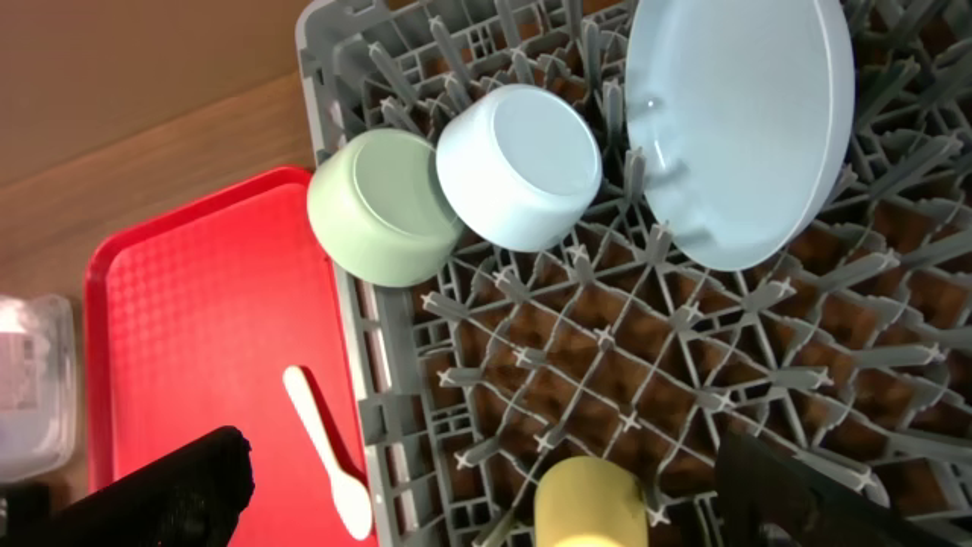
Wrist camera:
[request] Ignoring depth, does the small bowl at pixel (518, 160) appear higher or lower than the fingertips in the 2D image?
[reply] higher
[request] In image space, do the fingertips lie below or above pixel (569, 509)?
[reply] above
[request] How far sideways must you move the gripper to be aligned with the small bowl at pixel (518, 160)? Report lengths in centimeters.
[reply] right 2cm
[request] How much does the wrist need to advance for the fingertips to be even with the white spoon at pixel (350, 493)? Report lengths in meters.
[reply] 0.22m
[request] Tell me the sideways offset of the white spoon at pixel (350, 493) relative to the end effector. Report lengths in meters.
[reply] left 0.11m
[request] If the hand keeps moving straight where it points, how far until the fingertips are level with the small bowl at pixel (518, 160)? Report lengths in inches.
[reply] 9in
